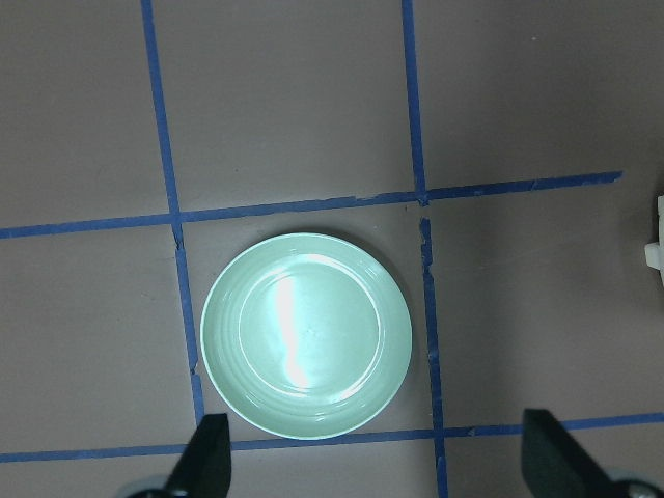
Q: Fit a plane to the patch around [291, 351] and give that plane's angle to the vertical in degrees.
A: ~89°
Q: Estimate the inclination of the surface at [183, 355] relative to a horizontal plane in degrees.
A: ~0°
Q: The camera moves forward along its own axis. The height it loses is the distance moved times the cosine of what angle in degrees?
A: ~8°
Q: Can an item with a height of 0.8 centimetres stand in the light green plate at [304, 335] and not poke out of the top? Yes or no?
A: yes
